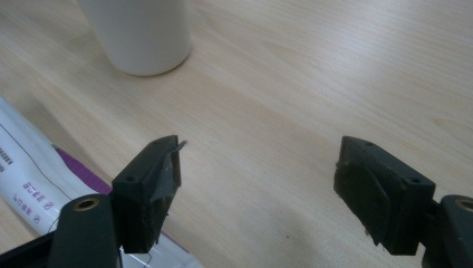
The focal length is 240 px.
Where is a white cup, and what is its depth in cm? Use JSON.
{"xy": [140, 27], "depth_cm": 16.0}
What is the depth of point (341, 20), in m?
0.244
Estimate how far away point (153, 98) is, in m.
0.184
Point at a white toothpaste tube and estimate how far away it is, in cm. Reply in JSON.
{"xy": [46, 179], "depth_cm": 11.7}
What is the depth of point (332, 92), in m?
0.190
